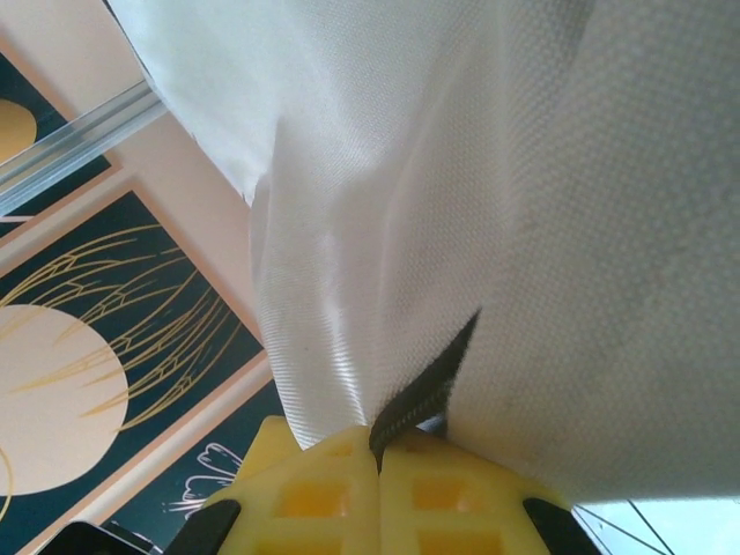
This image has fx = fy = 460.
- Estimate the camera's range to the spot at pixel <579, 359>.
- 72 mm.
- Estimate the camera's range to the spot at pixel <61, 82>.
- 556 mm.
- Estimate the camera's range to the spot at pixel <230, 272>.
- 685 mm.
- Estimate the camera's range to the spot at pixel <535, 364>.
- 76 mm.
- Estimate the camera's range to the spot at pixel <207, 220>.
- 686 mm.
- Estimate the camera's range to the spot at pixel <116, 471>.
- 636 mm.
